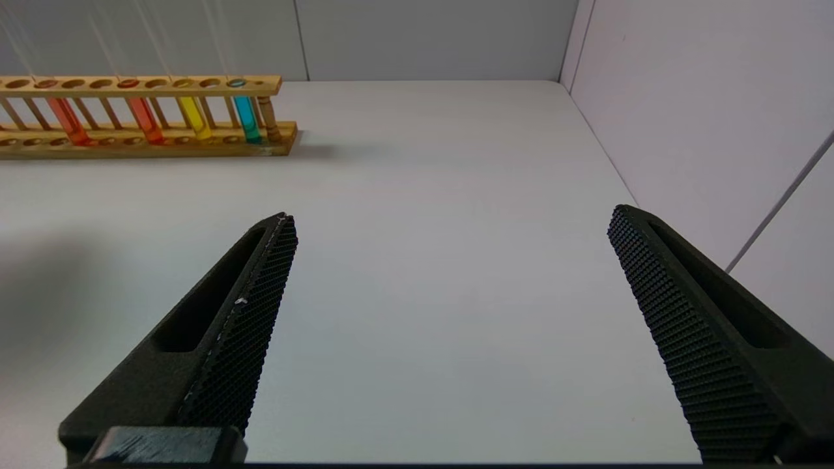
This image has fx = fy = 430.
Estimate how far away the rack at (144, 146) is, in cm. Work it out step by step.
Real size ≈ 9.4 cm
Edges: (149, 76), (149, 158)
Size in the image = 158 - 76 = 82 px
Depth = focal length · real size / size in the image = 430 · 9.4 / 82 = 49.3 cm
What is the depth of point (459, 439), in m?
0.249
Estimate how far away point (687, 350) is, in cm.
9.0
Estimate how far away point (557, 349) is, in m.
0.315
